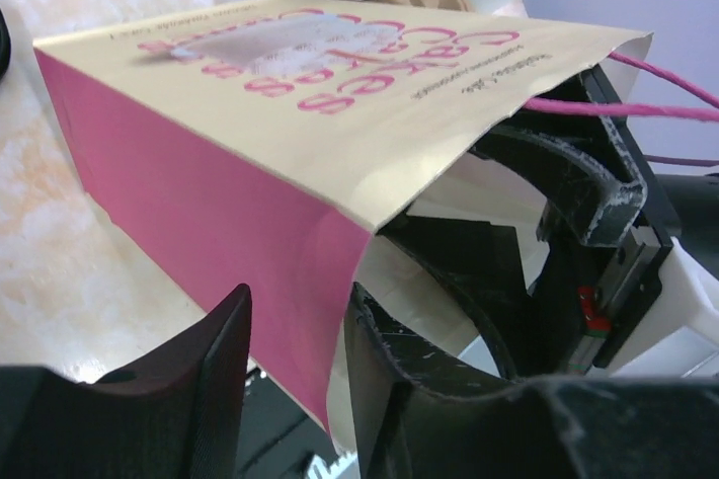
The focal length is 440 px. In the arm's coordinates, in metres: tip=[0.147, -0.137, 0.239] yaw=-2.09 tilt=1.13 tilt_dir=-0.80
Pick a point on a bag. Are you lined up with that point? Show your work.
Bag: pixel (267, 116)
Going straight down, the gripper lands at: (151, 305)
Offset right in the picture ≈ -0.017 m, ignoring height (the point only appears right of the landing spot because of the viewpoint)
Offset up in the picture ≈ 0.057 m
Picture right, in the arm's axes = (cos(yaw), sin(yaw)) = (cos(-2.09), sin(-2.09)) = (-0.496, -0.868)
Picture up, in the arm's axes = (-sin(yaw), cos(yaw)) = (0.868, -0.496)
Move = offset right × picture right + offset up × picture up = -0.017 × (-0.496, -0.868) + 0.057 × (0.868, -0.496) = (0.058, -0.014) m
Goal = tip + move = (0.147, -0.137) + (0.058, -0.014) = (0.205, -0.151) m
Distance to move = √(0.058² + (-0.014)²) = 0.060 m
Lined up (within 0.02 m)? 0.060 ≥ 0.02, so no
